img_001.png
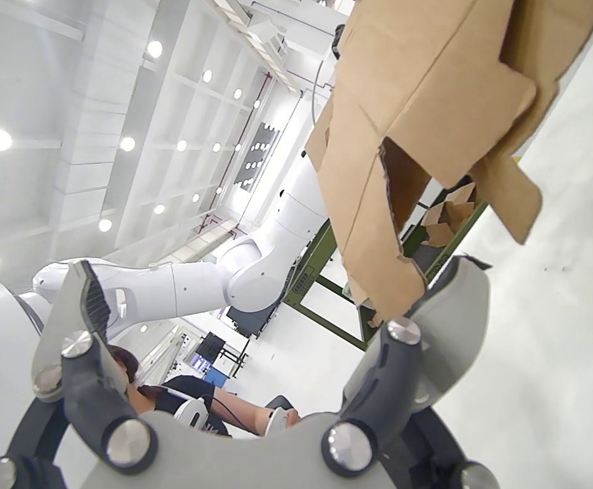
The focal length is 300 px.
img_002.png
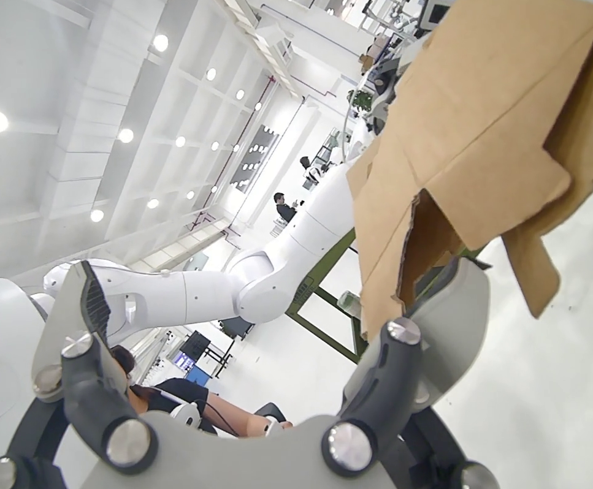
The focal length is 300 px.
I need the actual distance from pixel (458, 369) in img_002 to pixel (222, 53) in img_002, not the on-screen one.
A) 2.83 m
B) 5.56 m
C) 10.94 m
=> B
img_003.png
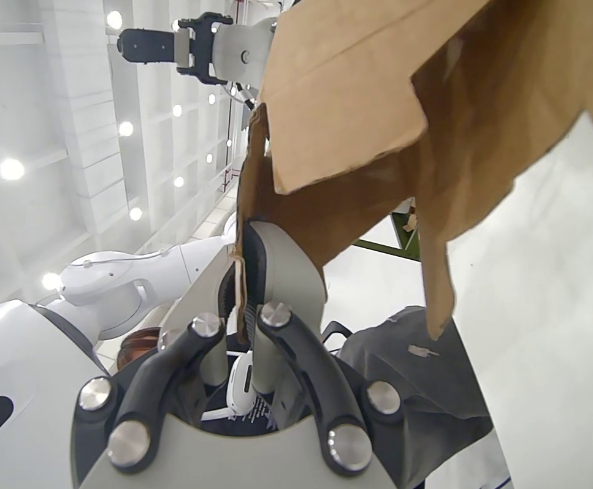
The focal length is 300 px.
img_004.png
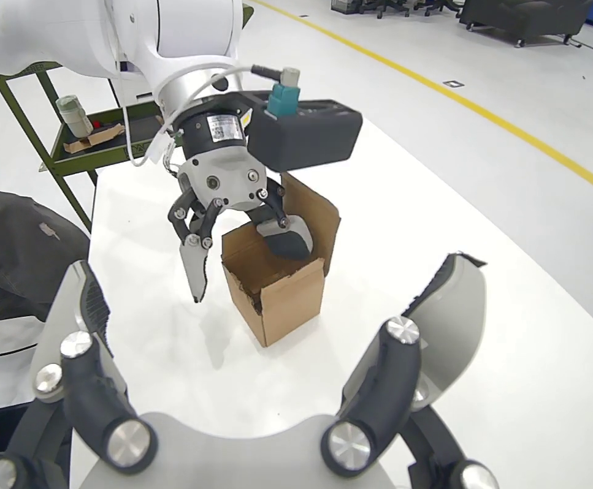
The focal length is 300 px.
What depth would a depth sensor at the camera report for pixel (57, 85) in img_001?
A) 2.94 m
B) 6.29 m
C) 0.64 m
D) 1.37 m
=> A
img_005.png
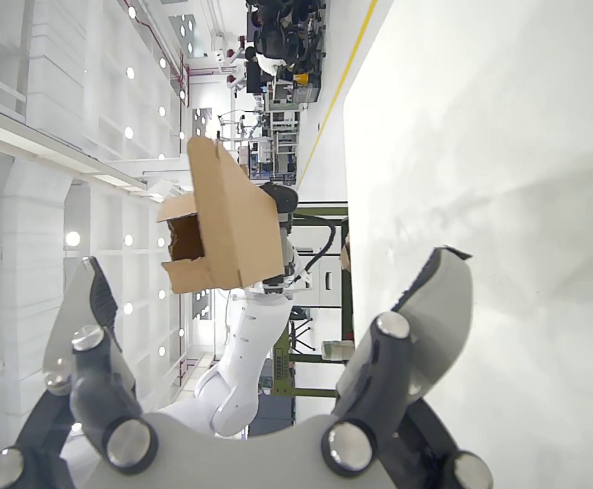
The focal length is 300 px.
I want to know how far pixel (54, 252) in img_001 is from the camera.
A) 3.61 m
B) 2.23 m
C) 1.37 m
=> A
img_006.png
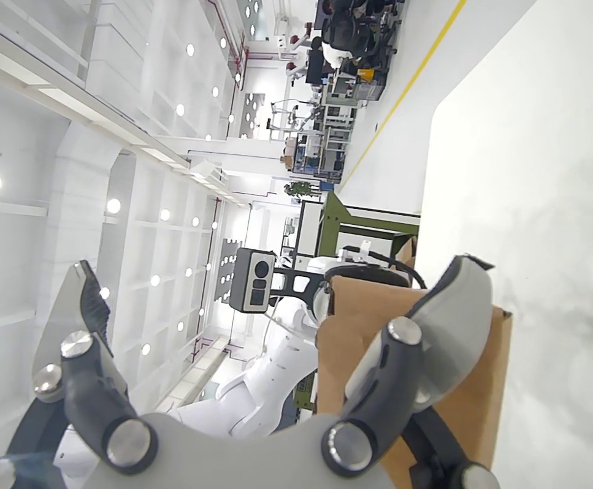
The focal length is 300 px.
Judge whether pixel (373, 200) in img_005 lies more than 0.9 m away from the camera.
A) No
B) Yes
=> A
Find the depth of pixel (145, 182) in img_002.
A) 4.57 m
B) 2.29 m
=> A
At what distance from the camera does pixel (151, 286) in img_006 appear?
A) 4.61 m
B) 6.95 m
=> A
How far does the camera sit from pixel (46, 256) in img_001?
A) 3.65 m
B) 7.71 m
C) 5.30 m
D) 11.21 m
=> A
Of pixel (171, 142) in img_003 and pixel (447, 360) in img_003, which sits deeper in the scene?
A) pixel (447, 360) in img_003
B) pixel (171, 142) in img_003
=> B
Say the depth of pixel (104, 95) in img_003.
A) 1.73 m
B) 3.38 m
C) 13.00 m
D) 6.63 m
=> B
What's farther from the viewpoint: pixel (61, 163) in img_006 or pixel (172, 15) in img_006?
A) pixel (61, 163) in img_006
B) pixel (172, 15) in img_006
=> B
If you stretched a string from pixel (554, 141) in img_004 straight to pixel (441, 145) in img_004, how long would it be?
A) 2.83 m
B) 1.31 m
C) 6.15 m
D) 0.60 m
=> D
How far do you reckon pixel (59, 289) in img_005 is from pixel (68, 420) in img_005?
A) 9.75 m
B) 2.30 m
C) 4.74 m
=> C
